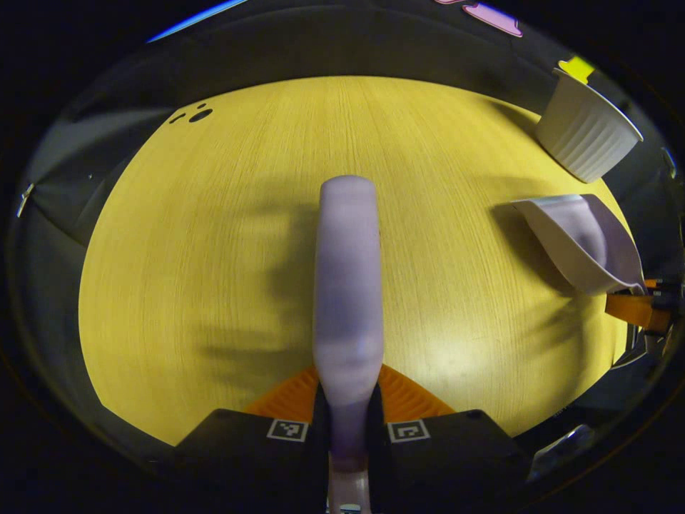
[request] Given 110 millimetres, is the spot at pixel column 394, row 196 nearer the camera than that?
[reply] No
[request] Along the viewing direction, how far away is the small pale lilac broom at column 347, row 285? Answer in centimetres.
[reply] Roughly 10.9 centimetres.
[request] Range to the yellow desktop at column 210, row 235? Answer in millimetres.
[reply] About 212 millimetres.
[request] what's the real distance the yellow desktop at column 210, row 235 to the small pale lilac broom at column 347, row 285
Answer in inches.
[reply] It's about 7.1 inches.
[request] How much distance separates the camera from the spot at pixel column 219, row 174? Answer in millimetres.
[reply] It's about 247 millimetres away.
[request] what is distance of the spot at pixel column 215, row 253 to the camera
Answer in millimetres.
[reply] 205 millimetres, roughly.
